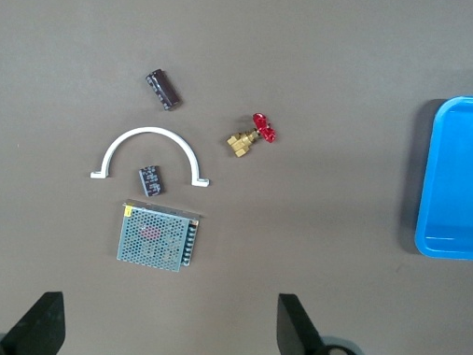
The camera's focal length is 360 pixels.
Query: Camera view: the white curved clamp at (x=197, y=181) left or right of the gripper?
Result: right
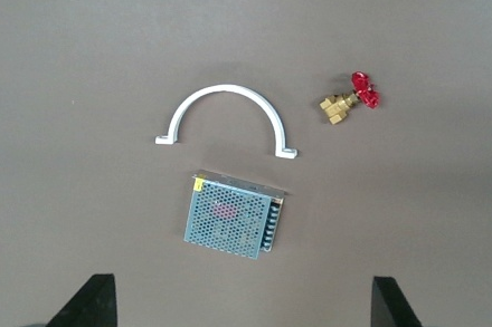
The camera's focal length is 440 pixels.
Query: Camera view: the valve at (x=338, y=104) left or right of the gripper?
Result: right
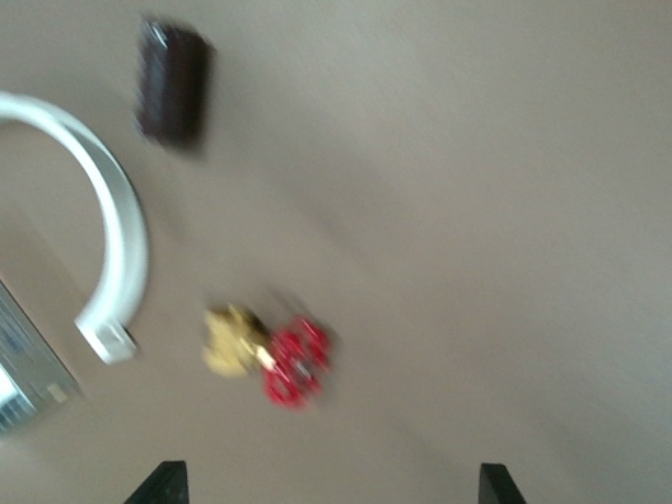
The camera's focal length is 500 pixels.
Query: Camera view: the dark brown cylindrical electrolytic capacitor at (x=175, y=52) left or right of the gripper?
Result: left
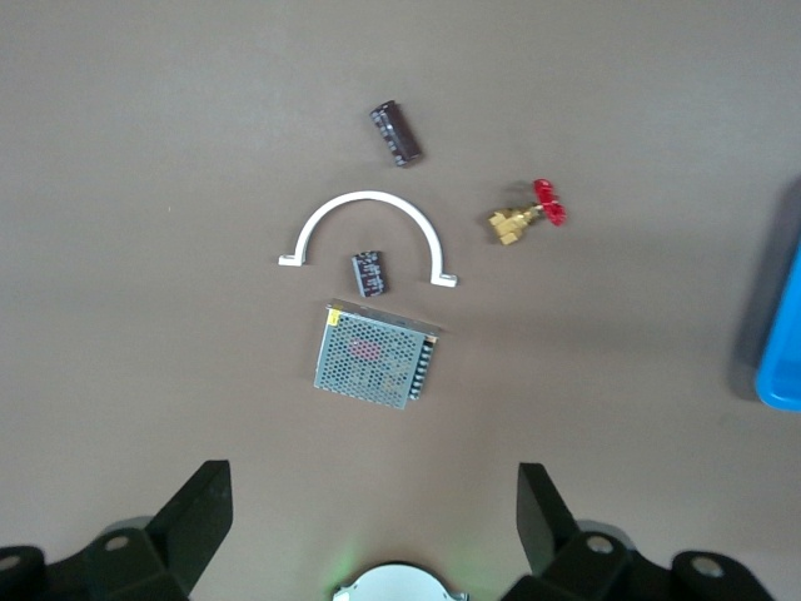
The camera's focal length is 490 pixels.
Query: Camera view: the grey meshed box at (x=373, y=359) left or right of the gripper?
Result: left
